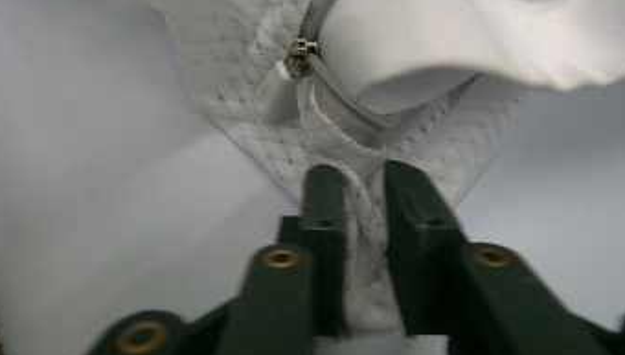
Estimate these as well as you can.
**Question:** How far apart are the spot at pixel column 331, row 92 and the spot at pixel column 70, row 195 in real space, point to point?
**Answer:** 8.1 cm.

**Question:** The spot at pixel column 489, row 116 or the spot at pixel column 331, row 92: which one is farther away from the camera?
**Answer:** The spot at pixel column 489, row 116.

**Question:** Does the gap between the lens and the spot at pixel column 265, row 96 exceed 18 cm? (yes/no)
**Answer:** No.

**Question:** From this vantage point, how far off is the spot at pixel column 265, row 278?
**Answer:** 6.2 cm.

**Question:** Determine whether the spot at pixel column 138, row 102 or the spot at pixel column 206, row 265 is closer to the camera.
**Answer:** The spot at pixel column 206, row 265.

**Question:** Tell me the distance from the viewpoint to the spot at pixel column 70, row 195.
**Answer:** 11.4 cm.

